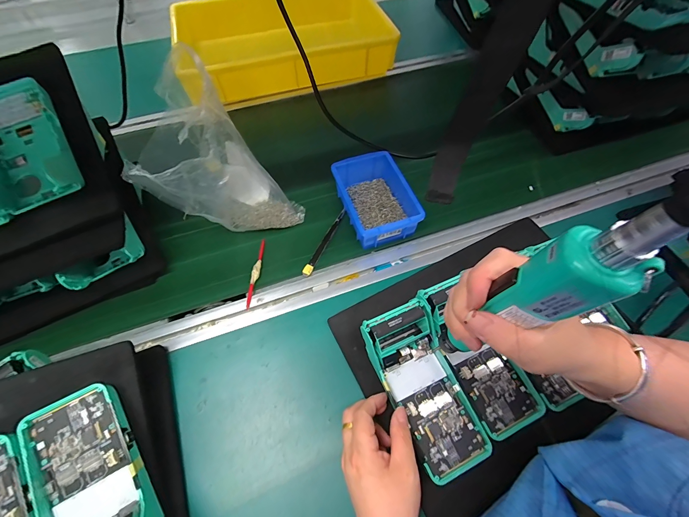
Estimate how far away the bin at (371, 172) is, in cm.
46.3
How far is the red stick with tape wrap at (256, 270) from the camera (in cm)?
43.2
